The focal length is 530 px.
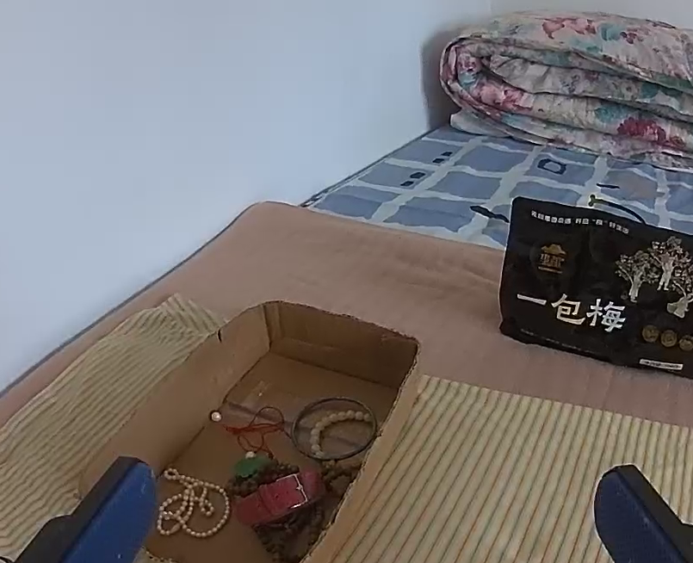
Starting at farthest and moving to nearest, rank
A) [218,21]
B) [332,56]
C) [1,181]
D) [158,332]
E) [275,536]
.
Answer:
[332,56], [218,21], [158,332], [1,181], [275,536]

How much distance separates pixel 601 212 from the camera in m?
0.445

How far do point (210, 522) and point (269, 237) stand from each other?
17.88 inches

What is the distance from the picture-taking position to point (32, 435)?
432 mm

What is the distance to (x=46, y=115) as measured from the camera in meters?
0.488

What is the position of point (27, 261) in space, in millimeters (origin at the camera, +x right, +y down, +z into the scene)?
(-355, -26, 512)

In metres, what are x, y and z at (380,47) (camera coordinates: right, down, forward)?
(0.065, -0.486, 1.024)

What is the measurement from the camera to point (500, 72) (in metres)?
1.109

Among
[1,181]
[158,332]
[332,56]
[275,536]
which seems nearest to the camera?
[275,536]

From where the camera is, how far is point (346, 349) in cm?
47.5

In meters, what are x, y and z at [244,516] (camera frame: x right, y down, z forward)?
(-0.066, 0.148, 0.309)

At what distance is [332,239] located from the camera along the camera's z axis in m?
0.729

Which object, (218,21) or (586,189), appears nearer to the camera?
(218,21)

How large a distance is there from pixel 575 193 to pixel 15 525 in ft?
3.112

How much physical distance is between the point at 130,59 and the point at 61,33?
103 mm

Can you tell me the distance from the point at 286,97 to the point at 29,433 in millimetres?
625

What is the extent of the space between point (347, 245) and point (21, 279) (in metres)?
0.419

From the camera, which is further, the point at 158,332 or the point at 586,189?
the point at 586,189

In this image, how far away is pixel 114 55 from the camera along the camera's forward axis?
539 mm

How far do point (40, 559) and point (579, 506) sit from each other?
37.4 cm

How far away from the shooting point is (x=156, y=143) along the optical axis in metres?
0.631

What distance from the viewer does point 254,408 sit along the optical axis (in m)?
0.449

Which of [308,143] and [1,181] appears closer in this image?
[1,181]
